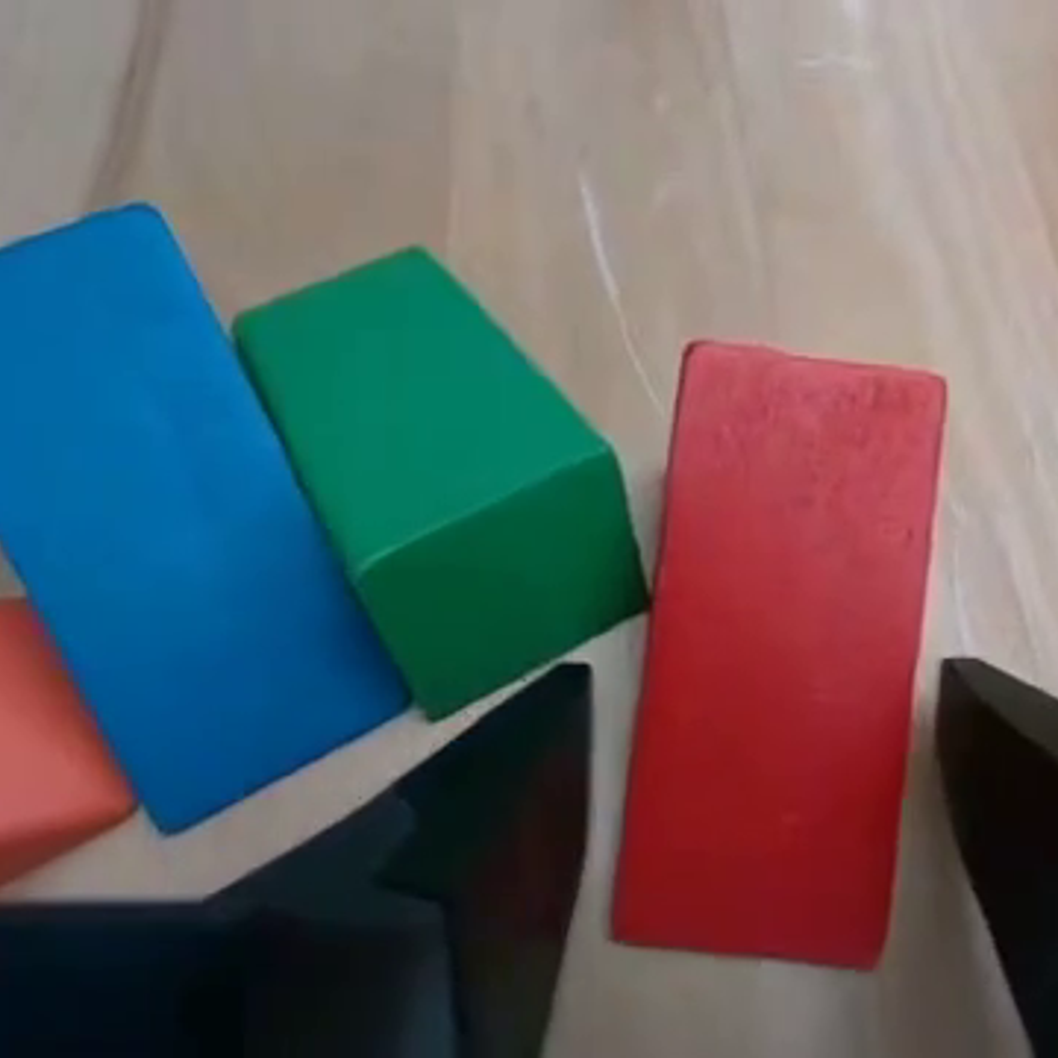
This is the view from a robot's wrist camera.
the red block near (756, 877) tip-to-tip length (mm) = 60
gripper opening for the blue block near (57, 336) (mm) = 27
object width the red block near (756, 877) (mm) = 27
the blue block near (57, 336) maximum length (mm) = 61
